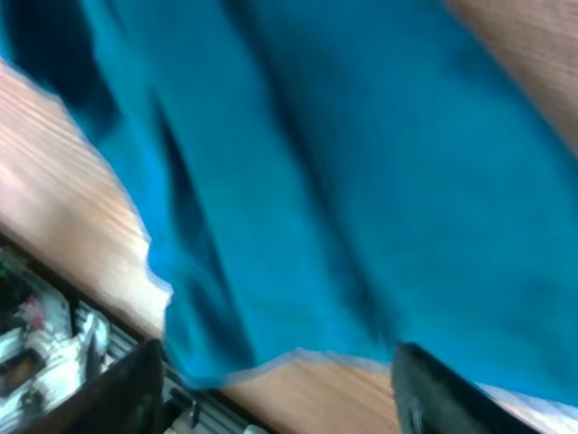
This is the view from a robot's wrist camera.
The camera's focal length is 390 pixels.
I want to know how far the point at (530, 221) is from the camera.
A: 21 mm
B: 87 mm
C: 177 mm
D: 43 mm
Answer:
C
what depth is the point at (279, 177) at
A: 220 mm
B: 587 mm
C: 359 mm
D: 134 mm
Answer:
A
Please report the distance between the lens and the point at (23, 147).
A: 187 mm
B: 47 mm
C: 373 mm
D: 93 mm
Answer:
C
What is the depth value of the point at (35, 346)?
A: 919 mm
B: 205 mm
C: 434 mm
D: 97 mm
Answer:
C
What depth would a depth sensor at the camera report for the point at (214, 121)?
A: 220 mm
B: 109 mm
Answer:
A
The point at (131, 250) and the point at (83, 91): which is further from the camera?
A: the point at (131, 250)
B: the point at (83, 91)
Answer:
A
